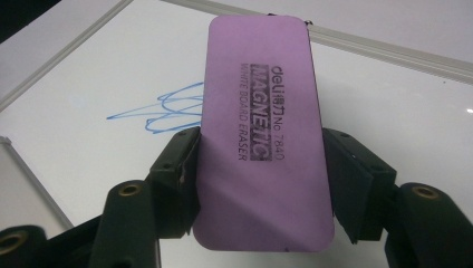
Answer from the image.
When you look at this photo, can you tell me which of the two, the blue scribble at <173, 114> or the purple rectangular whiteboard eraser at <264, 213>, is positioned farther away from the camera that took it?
blue scribble
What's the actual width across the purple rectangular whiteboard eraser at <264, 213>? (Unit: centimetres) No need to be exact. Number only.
5
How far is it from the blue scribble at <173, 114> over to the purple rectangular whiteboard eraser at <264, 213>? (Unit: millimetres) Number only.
146
